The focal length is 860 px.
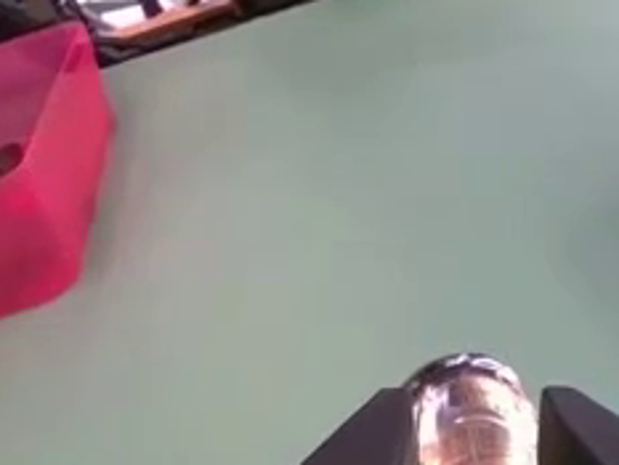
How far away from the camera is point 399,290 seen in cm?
34.6

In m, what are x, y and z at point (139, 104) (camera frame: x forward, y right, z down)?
(0.630, -0.116, -0.088)

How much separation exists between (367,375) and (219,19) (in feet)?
1.552

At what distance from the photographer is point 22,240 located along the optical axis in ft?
1.348

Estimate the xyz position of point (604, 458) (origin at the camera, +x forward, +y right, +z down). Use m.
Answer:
(0.080, 0.029, 0.022)

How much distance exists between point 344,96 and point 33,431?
0.275 metres

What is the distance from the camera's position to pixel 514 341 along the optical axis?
297mm

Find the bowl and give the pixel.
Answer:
[466, 431]

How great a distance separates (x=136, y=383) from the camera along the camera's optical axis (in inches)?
13.83

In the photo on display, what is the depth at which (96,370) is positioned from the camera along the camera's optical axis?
36.8 centimetres

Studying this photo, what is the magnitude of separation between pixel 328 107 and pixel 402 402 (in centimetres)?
43.4

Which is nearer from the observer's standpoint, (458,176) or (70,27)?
(458,176)

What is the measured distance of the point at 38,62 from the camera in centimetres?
61.7

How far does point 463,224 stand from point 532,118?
0.312ft

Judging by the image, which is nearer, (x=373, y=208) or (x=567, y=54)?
(x=373, y=208)

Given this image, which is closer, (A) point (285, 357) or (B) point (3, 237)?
(A) point (285, 357)

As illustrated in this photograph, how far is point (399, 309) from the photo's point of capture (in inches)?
13.20

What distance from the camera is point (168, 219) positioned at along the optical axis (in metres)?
0.465
